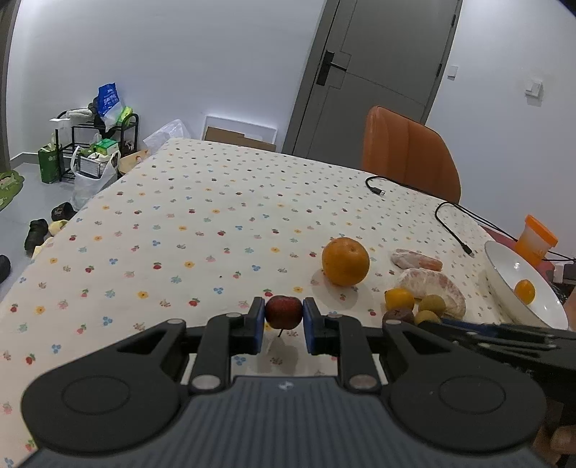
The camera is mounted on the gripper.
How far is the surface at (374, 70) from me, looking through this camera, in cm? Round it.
It's 137 cm away.

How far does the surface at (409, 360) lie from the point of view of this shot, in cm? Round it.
Approximately 7 cm.

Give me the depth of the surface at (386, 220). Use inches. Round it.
Around 15 in.

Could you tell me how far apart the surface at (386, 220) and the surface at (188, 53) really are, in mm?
It comes to 1606 mm.

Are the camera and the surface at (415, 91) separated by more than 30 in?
yep

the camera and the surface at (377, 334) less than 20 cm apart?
yep

